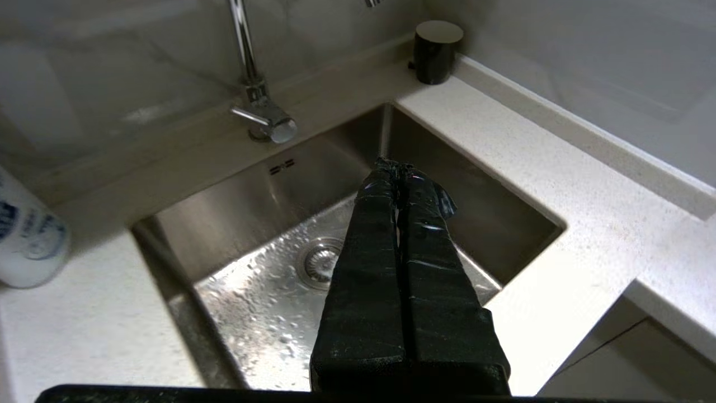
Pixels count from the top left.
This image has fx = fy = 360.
The picture puts the single sink seen at column 268, row 291 at a depth of 67 cm.
The picture puts point column 623, row 38 at a depth of 51 cm.
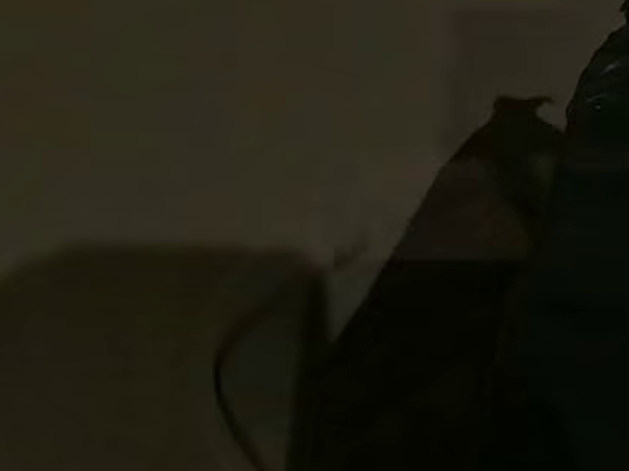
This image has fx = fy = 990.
The picture puts the oval release button seen at column 272, row 379 at a depth of 17 cm.
The picture puts the hinged brown lid seen at column 244, row 65 at a depth of 19 cm.
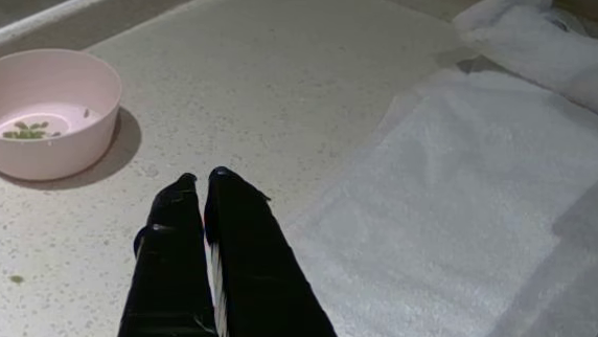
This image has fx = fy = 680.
The picture puts the white towel seen at column 488, row 264 at a depth of 43 cm.
The picture puts point column 412, row 81 at a depth of 60 cm.
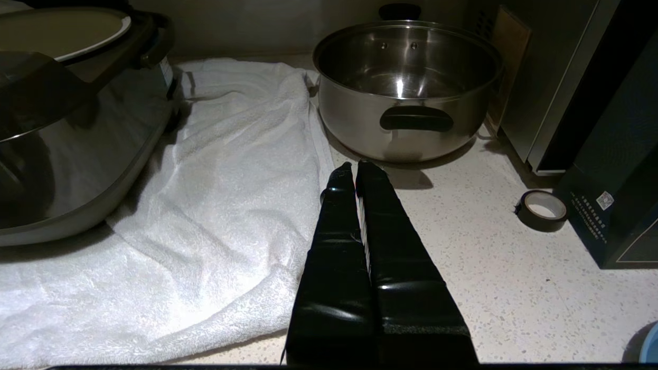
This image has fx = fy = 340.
The picture puts point column 122, row 349 at a depth of 29 cm.
The picture puts point column 297, row 264 at a depth of 32 cm.
